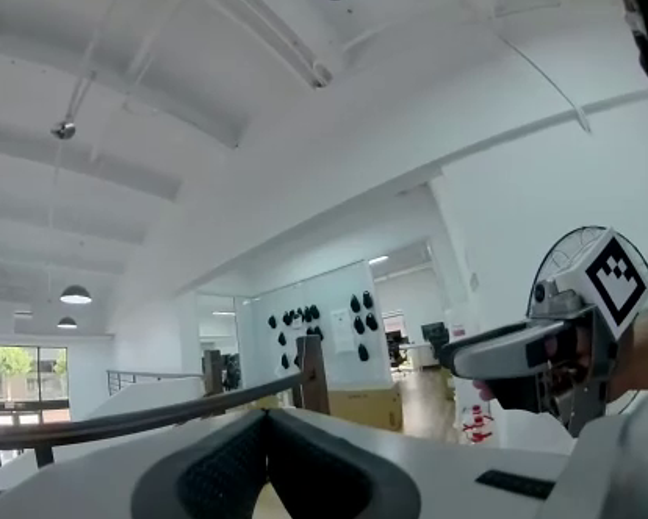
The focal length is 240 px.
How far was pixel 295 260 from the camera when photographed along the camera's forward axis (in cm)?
428.4

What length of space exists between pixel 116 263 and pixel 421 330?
8.00 m

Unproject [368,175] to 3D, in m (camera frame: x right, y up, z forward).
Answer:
(0.321, 0.584, 1.683)

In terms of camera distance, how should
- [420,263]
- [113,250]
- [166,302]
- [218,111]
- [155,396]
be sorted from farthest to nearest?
[420,263], [113,250], [166,302], [218,111], [155,396]

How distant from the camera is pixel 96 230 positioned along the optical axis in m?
2.94

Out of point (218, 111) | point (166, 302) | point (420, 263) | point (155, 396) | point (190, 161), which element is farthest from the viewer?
point (420, 263)

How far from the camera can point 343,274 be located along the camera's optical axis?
3.83 meters

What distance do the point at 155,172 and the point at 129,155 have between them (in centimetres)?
46.8

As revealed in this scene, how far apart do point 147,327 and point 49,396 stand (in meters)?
3.76

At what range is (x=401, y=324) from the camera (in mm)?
6689

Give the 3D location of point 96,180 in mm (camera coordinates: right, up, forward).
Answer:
(-3016, 1253, 2279)

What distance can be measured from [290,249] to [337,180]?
2.69 metres

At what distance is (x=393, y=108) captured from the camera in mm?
1677

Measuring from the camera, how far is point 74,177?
2.03 metres

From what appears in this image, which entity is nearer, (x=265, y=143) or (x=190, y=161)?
(x=265, y=143)

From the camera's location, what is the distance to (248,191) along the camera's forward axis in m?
2.30

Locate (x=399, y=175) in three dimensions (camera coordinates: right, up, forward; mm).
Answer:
(507, 550, 1578)

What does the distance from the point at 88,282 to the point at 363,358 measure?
6317mm

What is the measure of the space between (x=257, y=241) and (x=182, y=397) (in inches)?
71.63

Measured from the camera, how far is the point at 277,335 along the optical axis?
4.11 metres

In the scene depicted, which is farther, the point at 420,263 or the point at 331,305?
the point at 420,263

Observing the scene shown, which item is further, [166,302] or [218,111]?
[166,302]

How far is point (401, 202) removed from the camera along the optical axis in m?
3.63
